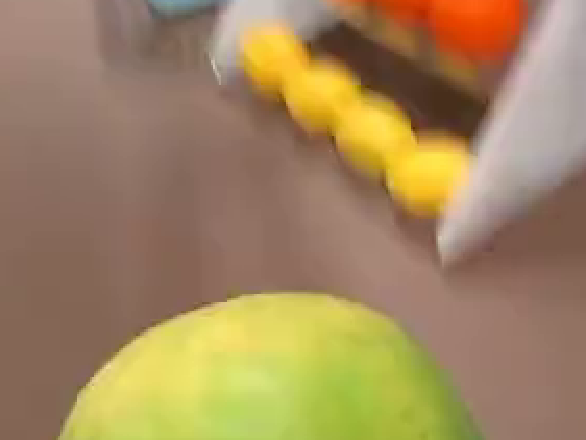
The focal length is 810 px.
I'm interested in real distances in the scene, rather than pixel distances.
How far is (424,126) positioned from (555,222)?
0.156 metres

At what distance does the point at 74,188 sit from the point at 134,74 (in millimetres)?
181

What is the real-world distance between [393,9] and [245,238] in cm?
22.7

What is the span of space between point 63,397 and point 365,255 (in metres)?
0.249

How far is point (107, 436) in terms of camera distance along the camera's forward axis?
12.1cm

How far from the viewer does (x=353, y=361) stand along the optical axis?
126 mm

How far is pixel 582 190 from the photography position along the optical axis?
0.646 meters

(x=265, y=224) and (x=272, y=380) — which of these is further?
(x=265, y=224)

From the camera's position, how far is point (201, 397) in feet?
0.390

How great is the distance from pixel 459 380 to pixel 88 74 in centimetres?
56.5

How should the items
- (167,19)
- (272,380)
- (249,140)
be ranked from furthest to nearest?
(167,19) → (249,140) → (272,380)

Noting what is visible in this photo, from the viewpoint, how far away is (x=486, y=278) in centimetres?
60.1

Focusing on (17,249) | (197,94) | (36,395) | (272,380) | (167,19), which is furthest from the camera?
(167,19)

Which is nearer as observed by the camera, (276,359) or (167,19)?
(276,359)

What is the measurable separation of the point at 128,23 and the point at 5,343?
0.464 meters

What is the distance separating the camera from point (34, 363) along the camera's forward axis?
2.057 ft

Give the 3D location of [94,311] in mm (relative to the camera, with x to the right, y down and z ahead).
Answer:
(-157, 72, 651)

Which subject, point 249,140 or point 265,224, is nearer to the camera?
point 265,224

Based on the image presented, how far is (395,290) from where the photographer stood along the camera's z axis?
1.999ft

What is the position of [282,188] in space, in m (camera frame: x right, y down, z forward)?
(-0.009, -0.028, 0.715)

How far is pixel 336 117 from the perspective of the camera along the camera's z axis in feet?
2.392

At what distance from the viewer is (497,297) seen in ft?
1.928

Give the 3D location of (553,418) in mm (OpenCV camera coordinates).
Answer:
(166, 126, 512)
